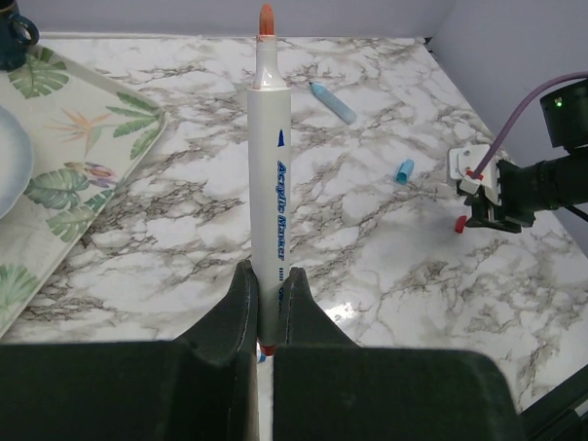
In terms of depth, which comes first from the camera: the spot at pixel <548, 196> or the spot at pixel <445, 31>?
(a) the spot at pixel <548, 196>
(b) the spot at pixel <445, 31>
(a)
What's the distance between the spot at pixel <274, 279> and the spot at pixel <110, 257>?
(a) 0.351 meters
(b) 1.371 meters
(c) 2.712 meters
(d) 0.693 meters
(a)
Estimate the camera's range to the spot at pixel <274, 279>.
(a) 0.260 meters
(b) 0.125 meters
(b)
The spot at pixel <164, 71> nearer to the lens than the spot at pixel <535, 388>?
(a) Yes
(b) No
(b)
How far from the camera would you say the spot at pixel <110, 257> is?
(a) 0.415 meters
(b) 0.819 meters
(a)
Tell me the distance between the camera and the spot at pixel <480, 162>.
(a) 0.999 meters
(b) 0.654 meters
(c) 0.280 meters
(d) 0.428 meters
(d)
